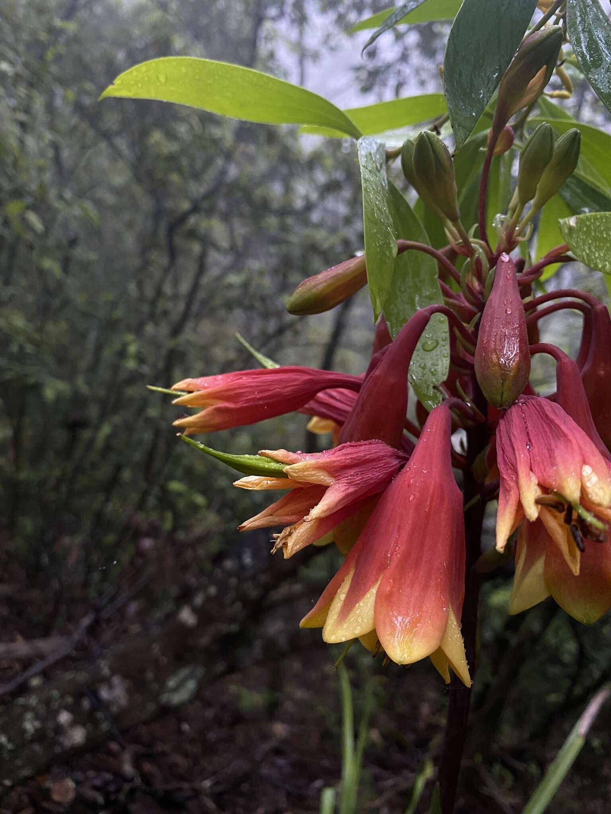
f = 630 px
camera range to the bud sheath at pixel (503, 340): 11.0 cm
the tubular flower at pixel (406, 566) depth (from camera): 10.9 cm
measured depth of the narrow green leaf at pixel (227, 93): 15.2 cm
